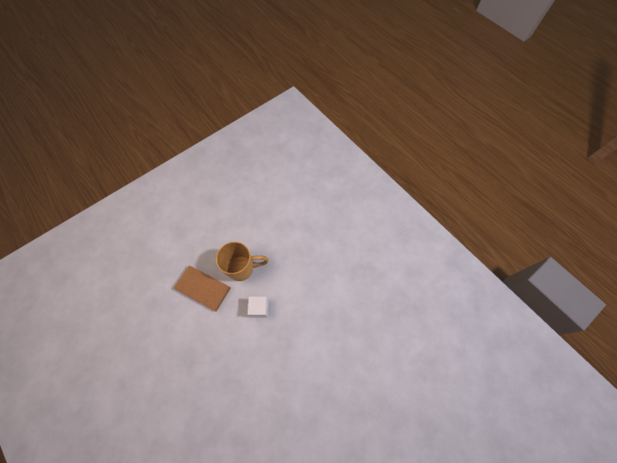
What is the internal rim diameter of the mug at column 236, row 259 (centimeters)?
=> 8.0 cm
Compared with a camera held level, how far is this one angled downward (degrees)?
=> 67 degrees
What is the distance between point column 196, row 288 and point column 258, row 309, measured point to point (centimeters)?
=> 18.1 cm
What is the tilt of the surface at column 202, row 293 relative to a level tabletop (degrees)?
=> 0 degrees
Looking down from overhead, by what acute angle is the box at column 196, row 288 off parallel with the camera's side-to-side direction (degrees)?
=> 27 degrees
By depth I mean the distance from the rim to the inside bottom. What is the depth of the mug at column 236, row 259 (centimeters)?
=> 9.1 cm
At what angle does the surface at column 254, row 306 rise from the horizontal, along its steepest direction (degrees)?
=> 0 degrees
